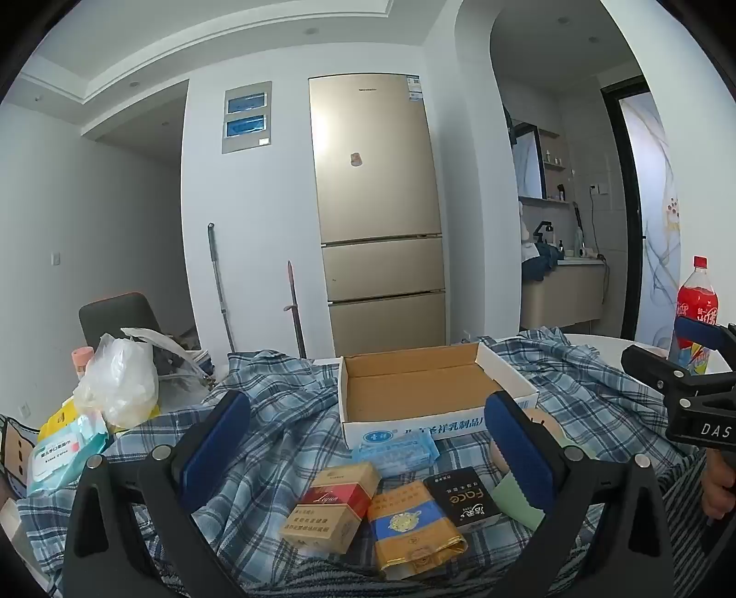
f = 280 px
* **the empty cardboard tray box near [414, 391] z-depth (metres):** 0.403
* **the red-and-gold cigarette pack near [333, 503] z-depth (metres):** 0.177
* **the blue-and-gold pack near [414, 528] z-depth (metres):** 0.149
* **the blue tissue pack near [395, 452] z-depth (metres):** 0.245
